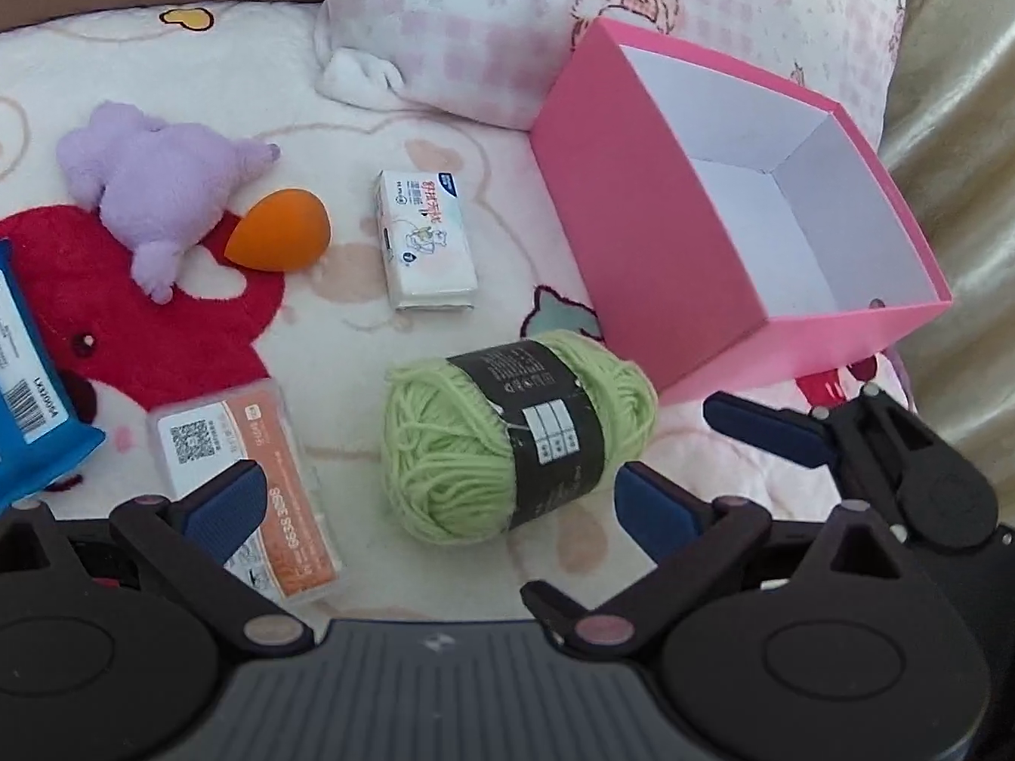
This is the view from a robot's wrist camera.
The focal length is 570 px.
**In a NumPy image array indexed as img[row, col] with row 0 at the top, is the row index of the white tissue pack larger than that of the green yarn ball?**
No

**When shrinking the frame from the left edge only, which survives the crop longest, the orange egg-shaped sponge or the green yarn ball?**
The green yarn ball

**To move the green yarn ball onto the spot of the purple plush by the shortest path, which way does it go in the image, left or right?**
Left

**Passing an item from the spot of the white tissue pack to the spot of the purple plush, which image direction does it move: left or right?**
Left

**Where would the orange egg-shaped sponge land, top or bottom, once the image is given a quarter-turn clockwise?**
Top

